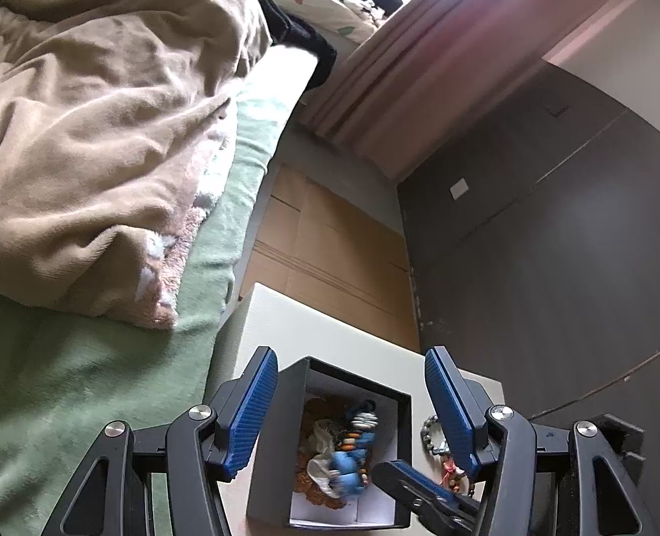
Q1. Would you say pixel 522,260 sits under 400 millimetres away from the camera?
A1. No

Q2. In the actual world, pixel 522,260 is how far from pixel 103,374? (in mm) Reply in plain English.
A2. Best guess: 1050 millimetres.

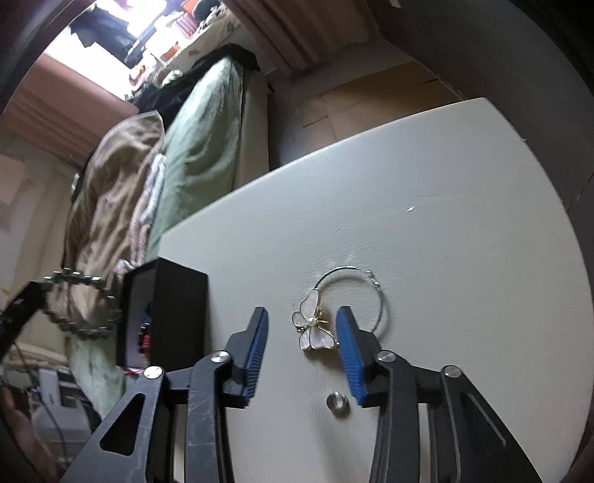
Q3. Would you say pixel 141,292 sits under 100 millimetres away from the camera?
A3. No

Q4. In the actual world, pixel 212,284 is how far from pixel 477,314? (in mm) Reply in plain English.
A4. Best guess: 214 millimetres.

